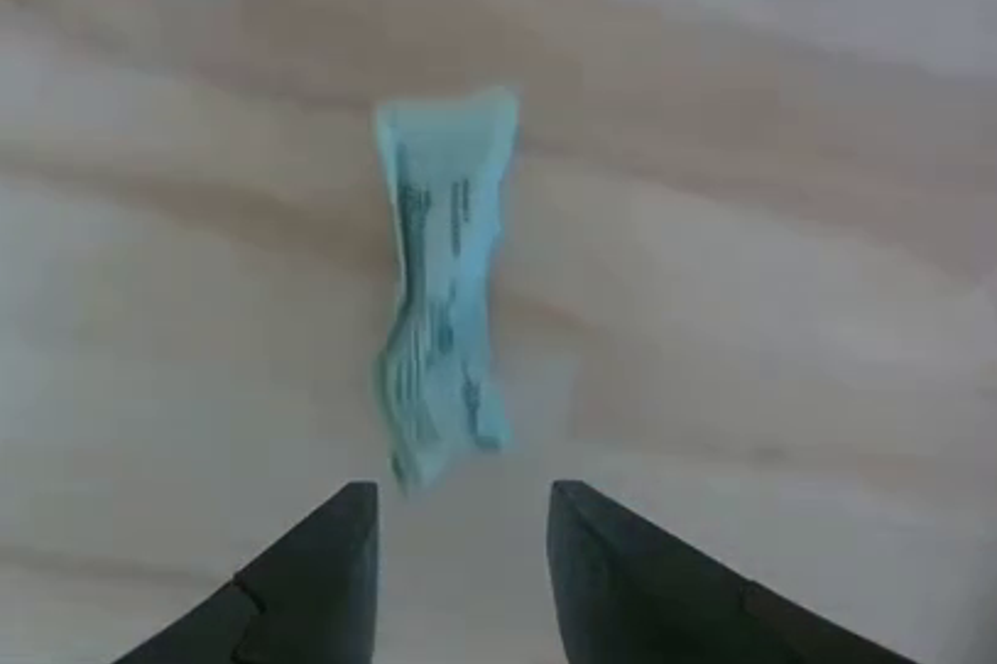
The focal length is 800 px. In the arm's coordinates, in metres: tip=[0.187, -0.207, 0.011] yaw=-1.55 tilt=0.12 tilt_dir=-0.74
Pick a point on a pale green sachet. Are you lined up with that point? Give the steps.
Pale green sachet: pixel (444, 138)
Going straight down, the gripper lands at: (442, 448)
Gap right in the picture ≈ -0.001 m
Gap up in the picture ≈ 0.049 m
Picture right, in the arm's axes = (cos(yaw), sin(yaw)) = (cos(-1.55), sin(-1.55)) = (0.021, -1.000)
Picture up, in the arm's axes = (-sin(yaw), cos(yaw)) = (1.000, 0.021)
Move = gap right · picture right + gap up · picture up = -0.001 · (0.021, -1.000) + 0.049 · (1.000, 0.021) = (0.049, 0.002) m
Goal = tip + move = (0.187, -0.207) + (0.049, 0.002) = (0.236, -0.205) m
Distance to move = √(0.049² + 0.002²) = 0.049 m
Lined up (within 0.02 m)? 0.049 ≥ 0.02, so no
